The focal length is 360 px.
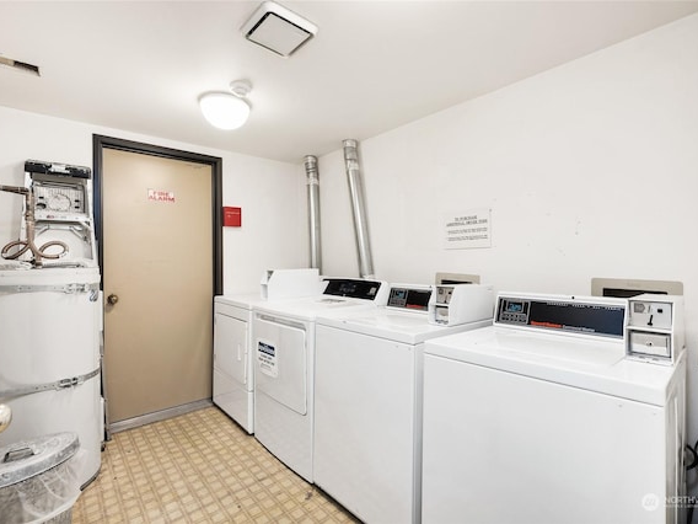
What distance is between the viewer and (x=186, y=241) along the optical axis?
295cm

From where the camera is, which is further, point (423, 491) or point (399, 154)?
point (399, 154)

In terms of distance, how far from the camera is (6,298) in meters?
1.66

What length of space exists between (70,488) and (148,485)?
605 mm

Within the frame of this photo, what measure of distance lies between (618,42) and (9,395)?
3.30 meters

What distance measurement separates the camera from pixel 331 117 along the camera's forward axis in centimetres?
247

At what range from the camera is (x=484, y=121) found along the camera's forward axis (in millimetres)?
2170

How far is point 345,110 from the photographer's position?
92.8 inches

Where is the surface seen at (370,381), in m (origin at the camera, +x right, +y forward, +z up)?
(0.09, 1.60, -0.54)

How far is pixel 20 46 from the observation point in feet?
5.17

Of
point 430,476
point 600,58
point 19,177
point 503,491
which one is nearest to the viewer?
point 503,491

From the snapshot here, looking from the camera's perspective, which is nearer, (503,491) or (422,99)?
(503,491)

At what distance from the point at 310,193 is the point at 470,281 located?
5.64ft

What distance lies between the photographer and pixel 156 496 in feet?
6.21

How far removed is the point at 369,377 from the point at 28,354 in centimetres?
166

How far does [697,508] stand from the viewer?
148cm

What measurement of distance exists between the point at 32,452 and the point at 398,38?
235cm

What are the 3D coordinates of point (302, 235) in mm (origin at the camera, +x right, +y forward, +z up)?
(-478, 3664, 272)

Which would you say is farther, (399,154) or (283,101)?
(399,154)

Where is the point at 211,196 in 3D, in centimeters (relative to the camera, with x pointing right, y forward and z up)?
(-121, 311, 58)

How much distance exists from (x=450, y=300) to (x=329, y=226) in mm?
1809

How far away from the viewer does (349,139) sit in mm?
2894

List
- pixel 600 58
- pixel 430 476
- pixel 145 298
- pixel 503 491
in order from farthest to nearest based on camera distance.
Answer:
pixel 145 298, pixel 600 58, pixel 430 476, pixel 503 491
